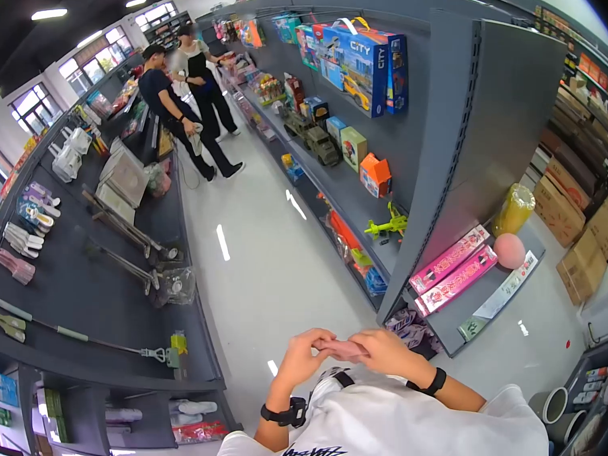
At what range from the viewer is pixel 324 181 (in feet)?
4.738

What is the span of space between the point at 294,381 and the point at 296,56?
1757 millimetres

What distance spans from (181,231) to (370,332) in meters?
2.189

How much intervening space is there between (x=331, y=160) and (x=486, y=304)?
3.762 feet

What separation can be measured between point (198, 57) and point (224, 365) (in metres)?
3.066

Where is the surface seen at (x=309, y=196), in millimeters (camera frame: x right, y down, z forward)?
(42, -254, 1979)

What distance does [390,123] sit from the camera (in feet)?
3.252

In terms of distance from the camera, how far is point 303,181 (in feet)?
6.720

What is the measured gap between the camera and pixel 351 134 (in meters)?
1.317

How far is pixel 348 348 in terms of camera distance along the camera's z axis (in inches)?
18.62

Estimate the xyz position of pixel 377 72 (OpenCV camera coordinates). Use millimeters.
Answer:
(242, -494, 649)

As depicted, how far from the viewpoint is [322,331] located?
1.563ft

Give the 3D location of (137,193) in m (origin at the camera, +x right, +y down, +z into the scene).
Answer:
(-1.553, -0.334, 1.924)

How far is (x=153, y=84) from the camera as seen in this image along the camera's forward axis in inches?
56.42

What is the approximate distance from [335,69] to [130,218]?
1.936 metres

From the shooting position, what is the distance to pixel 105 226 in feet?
4.517

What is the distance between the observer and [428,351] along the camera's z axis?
122.4 cm

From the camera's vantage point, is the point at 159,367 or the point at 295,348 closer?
the point at 295,348

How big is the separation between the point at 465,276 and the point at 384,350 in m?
0.457
